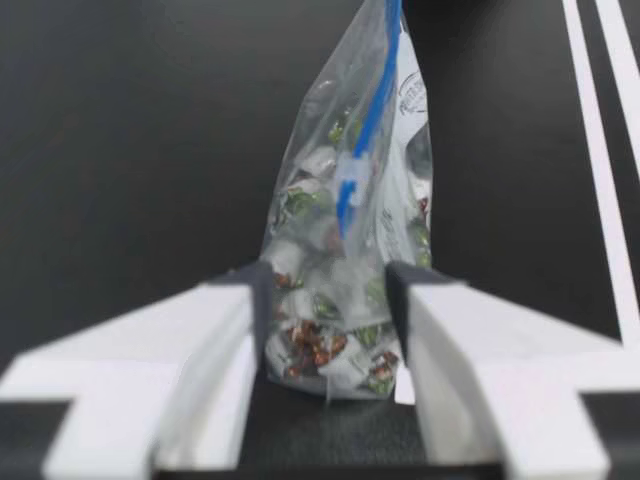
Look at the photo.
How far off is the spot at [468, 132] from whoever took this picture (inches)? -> 15.4in
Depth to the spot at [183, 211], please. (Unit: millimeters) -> 340mm
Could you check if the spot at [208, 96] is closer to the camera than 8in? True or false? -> false
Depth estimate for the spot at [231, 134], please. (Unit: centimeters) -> 38.0cm
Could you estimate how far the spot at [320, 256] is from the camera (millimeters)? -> 288mm
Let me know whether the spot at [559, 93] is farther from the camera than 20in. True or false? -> false
